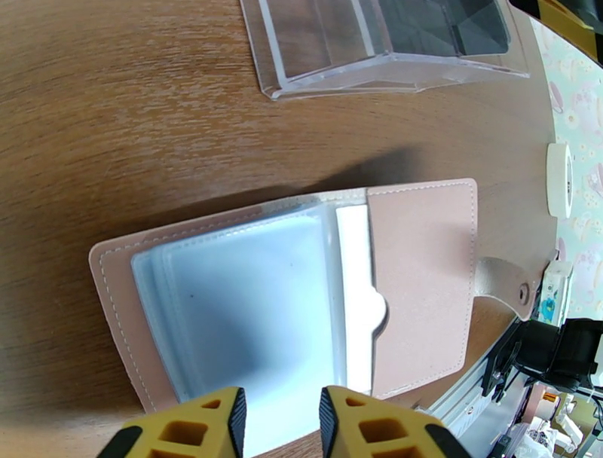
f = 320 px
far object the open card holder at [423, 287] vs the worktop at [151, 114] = The open card holder
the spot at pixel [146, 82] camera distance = 0.081m
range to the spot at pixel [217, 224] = 0.088m
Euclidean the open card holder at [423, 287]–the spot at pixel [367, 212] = 0.042m
